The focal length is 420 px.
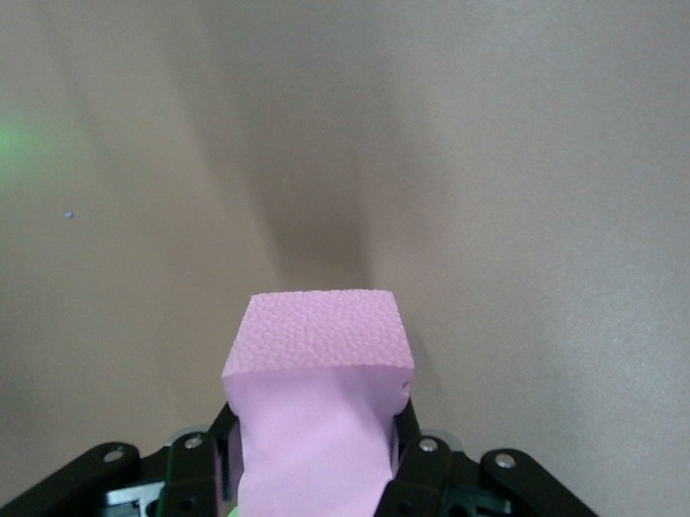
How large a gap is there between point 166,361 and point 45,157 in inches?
7.20

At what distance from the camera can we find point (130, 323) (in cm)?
33.2

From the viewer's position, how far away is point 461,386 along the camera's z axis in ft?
0.844

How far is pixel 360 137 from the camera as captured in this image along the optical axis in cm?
24.0

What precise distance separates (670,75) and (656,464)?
204 millimetres

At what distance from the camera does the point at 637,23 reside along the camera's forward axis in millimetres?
188

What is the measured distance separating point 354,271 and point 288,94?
11.4 cm

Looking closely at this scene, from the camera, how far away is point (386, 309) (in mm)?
164

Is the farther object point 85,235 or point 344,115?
point 85,235

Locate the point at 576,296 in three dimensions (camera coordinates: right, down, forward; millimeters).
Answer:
(123, 18, 224)

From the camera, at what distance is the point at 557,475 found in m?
0.251

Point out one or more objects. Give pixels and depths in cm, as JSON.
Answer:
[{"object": "pink block", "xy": [318, 404], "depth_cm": 13.1}]

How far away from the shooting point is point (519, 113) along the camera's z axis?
0.212 metres

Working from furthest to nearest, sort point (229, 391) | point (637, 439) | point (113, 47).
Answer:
point (113, 47), point (637, 439), point (229, 391)

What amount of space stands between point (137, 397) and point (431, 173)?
0.302 m

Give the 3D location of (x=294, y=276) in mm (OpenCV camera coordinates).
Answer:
(-35, 9, 275)

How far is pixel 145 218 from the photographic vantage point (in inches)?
11.93

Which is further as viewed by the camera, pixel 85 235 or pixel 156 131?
pixel 85 235
